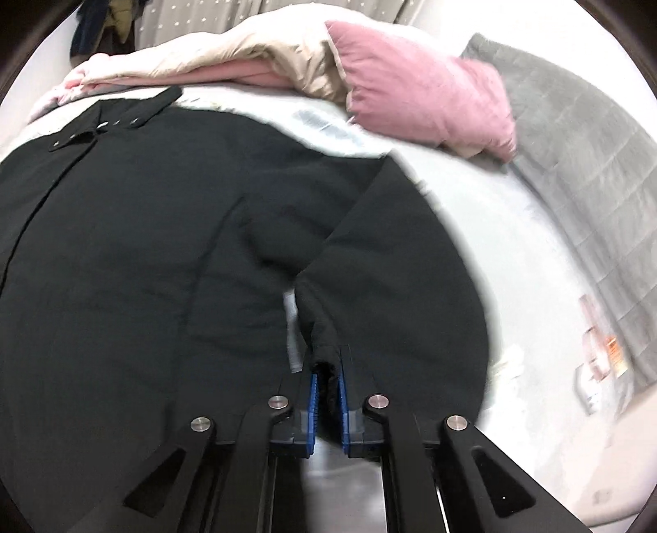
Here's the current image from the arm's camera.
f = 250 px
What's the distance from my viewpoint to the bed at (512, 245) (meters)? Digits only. 0.369
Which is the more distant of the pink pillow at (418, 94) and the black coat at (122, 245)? pink pillow
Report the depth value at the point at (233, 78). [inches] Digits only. 17.2
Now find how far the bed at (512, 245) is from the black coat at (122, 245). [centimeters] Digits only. 53.2
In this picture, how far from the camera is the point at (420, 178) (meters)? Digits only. 0.371
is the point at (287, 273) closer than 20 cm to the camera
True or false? true
